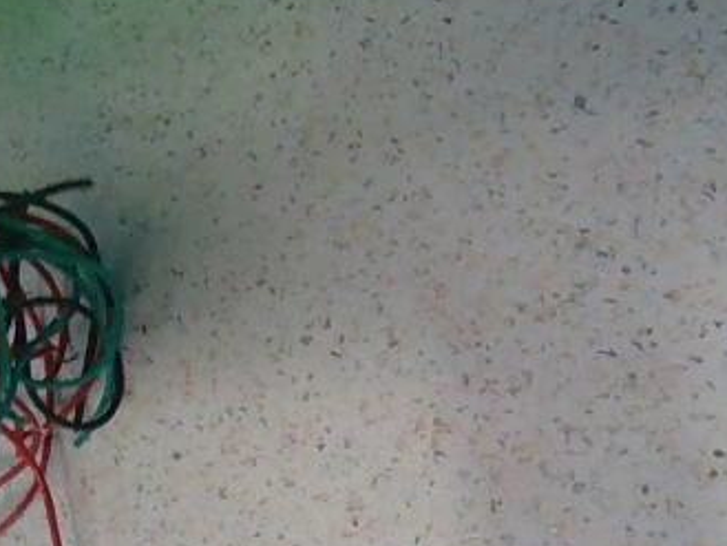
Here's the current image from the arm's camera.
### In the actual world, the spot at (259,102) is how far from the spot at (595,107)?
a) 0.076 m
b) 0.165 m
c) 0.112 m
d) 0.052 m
c) 0.112 m

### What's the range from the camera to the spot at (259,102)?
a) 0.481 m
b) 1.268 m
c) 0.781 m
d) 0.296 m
d) 0.296 m

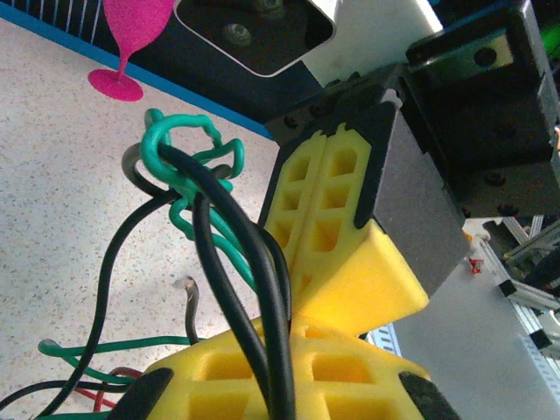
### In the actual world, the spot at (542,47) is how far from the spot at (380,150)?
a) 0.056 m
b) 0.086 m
a) 0.056 m

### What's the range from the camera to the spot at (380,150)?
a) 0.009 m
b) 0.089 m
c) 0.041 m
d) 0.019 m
b) 0.089 m

